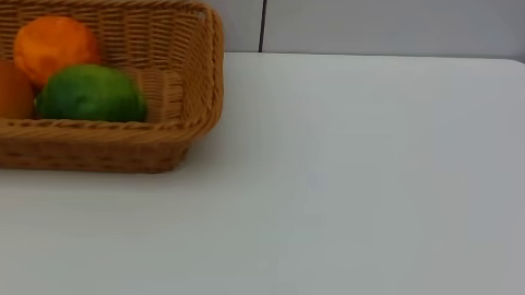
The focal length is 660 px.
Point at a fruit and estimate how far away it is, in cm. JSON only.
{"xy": [82, 92], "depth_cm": 51.6}
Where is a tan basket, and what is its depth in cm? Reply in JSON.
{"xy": [167, 43], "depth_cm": 63.6}
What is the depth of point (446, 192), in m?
0.544
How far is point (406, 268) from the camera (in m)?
0.491
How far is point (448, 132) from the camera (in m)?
0.595
